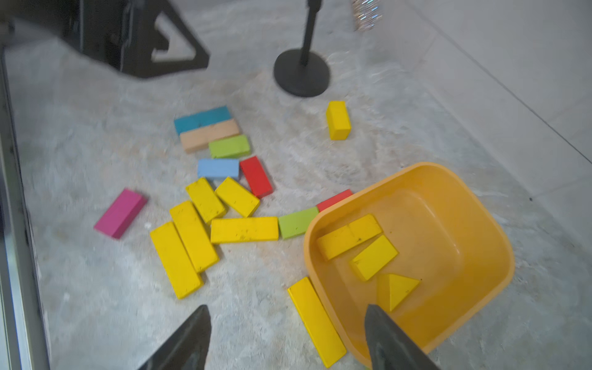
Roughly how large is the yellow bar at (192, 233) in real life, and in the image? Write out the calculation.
Actual size ≈ 9.3 cm
Opposite edges: (178, 204), (208, 267)
Size in pixels = √((208 − 178)² + (267 − 204)²) = 70 px
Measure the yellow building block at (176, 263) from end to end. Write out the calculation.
Actual size ≈ 9.3 cm
Opposite edges: (158, 227), (191, 292)
Size in pixels = √((191 − 158)² + (292 − 227)²) = 73 px
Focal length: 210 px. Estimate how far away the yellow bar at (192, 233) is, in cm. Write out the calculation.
Distance from the camera = focal length × actual size ÷ size in pixels = 210 × 9.3 ÷ 70 = 27.9 cm
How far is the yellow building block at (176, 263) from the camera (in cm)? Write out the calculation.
Distance from the camera = focal length × actual size ÷ size in pixels = 210 × 9.3 ÷ 73 = 26.8 cm
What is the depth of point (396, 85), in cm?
45.3
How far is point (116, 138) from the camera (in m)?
0.34
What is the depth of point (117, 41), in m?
0.17
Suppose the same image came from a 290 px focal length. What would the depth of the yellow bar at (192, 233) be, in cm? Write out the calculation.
Distance from the camera = focal length × actual size ÷ size in pixels = 290 × 9.3 ÷ 70 = 38.5 cm
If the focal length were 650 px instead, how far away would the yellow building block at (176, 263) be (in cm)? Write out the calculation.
Distance from the camera = focal length × actual size ÷ size in pixels = 650 × 9.3 ÷ 73 = 82.8 cm
